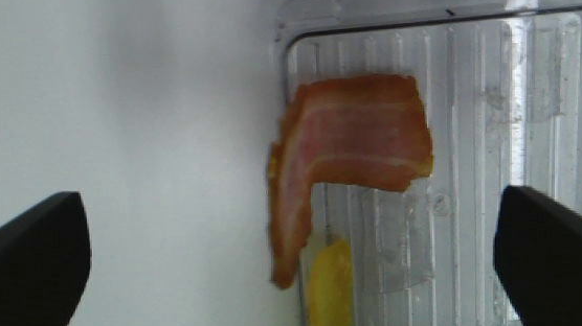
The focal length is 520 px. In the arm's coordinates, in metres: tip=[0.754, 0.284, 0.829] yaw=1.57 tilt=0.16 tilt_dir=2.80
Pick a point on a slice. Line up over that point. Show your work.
Slice: pixel (351, 131)
Where the gripper would land: (275, 116)
Error right in the image ≈ 0.031 m
Error up in the image ≈ -0.005 m
Image right, in the arm's axes = (cos(yaw), sin(yaw)) = (cos(1.57), sin(1.57)) = (0.001, 1.000)
Image up, in the arm's axes = (-sin(yaw), cos(yaw)) = (-1.000, 0.001)
Move = error right * image right + error up * image up = 0.031 * (0.001, 1.000) + (-0.005) * (-1.000, 0.001) = (0.005, 0.031) m
New position = tip + move = (0.754, 0.284) + (0.005, 0.031) = (0.759, 0.315) m
Length of the move = sqrt(0.005^2 + 0.031^2) = 0.031 m
Already lined up (within 0.02 m)? 0.031 >= 0.02, so no
